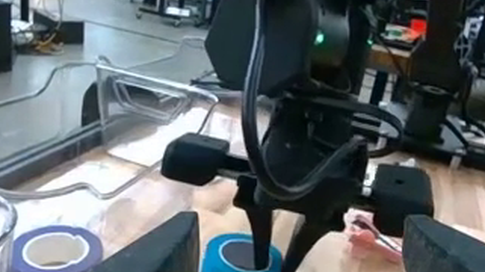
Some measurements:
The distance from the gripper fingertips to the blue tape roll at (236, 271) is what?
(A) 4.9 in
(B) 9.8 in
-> (B) 9.8 in
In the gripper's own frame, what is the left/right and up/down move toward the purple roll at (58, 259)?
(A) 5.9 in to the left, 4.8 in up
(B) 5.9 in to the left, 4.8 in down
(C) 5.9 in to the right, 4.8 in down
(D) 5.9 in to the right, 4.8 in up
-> (B) 5.9 in to the left, 4.8 in down
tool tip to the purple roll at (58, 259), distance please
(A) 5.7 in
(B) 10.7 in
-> (B) 10.7 in
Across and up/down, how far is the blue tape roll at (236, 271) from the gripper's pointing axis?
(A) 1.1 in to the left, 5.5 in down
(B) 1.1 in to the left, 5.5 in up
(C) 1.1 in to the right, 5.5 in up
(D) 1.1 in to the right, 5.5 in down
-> (A) 1.1 in to the left, 5.5 in down
